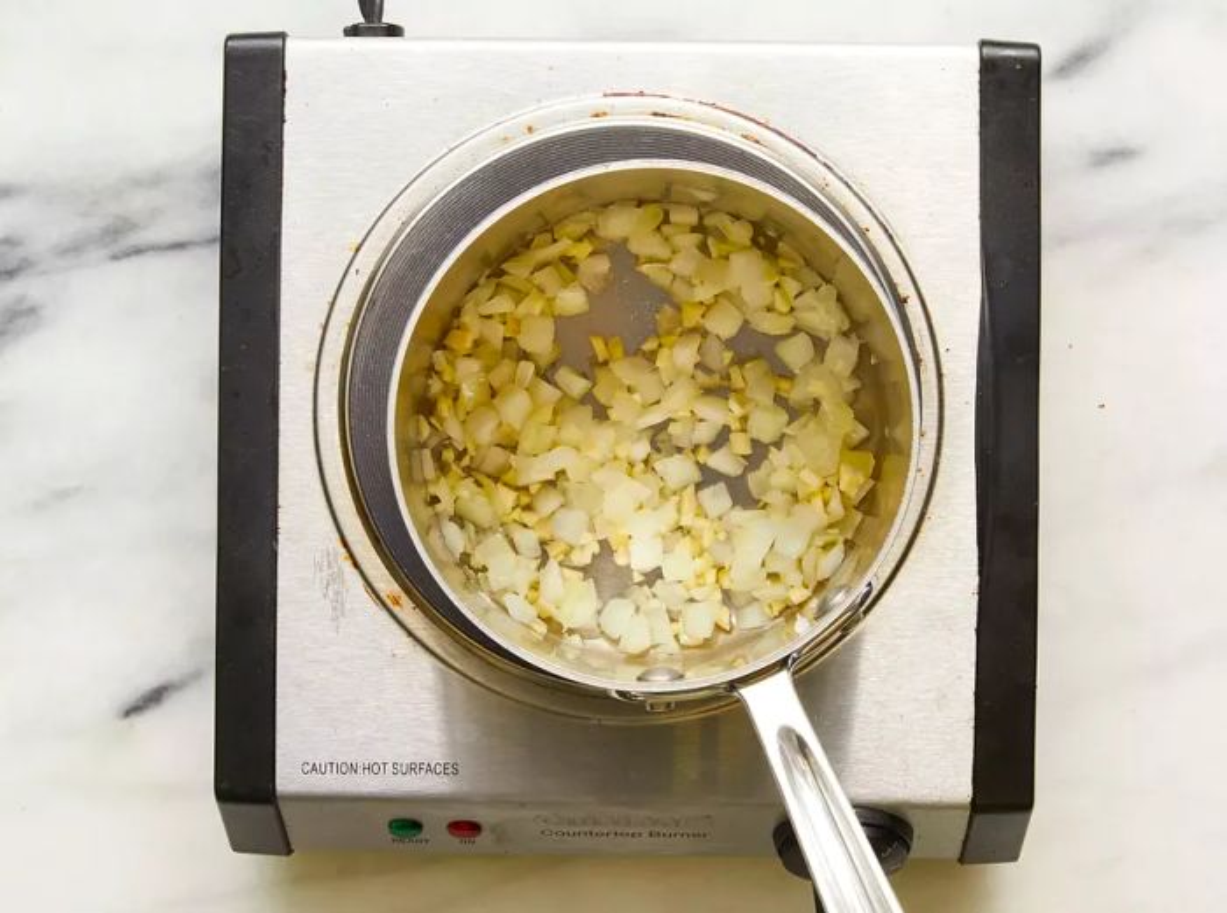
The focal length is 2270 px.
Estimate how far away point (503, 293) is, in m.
0.763
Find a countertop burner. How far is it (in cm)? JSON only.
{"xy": [461, 715], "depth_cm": 75.1}
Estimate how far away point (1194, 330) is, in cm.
81.9
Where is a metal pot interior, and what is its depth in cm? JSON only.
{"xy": [631, 326], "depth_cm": 77.3}
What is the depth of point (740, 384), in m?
0.771
